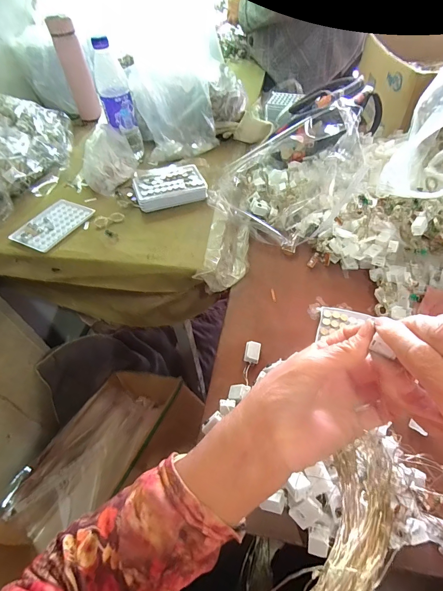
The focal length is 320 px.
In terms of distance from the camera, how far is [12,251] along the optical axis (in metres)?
0.60

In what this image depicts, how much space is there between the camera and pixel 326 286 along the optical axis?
0.52 m

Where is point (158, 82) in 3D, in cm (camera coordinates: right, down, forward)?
(-14.0, -47.4, 70.8)

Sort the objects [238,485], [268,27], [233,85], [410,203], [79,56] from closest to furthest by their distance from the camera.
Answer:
[238,485] < [410,203] < [233,85] < [79,56] < [268,27]

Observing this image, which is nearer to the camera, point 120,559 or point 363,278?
point 120,559

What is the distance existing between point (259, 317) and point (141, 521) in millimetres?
313

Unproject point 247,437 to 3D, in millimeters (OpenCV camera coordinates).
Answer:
(17, 93, 208)

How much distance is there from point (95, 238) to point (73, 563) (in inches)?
18.65

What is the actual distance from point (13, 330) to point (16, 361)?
0.244 feet

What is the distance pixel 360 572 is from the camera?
157mm

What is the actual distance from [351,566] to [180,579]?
12.8cm

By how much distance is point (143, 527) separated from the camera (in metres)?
0.22

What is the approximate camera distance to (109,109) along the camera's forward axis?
70.4 cm

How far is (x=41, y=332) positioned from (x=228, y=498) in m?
1.10

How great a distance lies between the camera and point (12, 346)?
0.69m

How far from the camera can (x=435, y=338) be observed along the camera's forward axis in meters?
0.17

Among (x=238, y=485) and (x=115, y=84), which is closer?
(x=238, y=485)

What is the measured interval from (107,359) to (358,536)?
2.632 feet

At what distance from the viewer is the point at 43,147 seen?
2.440 ft

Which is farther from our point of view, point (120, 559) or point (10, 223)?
point (10, 223)

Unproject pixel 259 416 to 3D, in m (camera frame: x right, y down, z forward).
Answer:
(0.025, 0.080, 0.208)

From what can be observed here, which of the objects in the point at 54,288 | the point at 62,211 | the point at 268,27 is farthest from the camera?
the point at 268,27

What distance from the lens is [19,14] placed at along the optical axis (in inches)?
38.99
